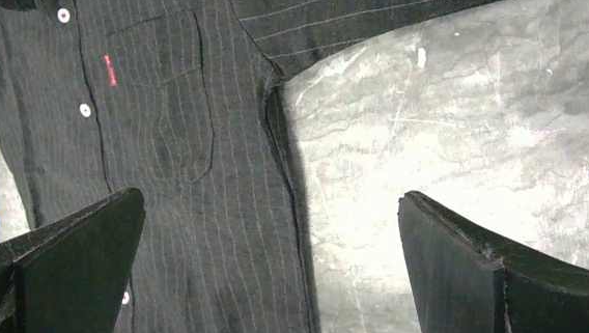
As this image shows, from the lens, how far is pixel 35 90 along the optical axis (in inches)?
17.55

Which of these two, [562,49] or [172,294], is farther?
[172,294]

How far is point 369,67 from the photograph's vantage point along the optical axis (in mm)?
212

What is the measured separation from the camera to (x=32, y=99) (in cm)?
45.5

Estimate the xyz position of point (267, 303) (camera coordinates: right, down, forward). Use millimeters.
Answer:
(-18, 88, 296)

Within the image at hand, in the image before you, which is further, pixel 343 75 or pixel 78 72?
pixel 78 72

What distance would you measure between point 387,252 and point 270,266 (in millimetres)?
85

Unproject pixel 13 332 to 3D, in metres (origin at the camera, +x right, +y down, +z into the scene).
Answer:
(-0.050, 0.030, 0.081)

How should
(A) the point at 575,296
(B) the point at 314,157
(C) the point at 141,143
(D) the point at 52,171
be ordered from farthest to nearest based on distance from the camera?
(D) the point at 52,171 → (C) the point at 141,143 → (B) the point at 314,157 → (A) the point at 575,296

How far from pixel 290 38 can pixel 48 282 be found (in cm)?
16.9

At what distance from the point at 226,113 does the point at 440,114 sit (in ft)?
0.426

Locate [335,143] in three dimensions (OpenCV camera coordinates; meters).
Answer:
(0.021, -0.012, 0.234)

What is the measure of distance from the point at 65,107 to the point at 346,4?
313 mm

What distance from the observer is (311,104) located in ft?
0.781

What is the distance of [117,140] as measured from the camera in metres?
0.363

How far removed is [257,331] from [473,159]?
0.631 feet

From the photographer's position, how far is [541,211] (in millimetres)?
179

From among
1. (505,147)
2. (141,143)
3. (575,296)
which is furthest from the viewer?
(141,143)

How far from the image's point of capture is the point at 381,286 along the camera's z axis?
23.8cm

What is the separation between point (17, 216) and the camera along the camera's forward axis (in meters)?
0.576

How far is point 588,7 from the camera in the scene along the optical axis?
0.153m

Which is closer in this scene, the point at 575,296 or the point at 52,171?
the point at 575,296

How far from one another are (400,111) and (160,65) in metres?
0.176
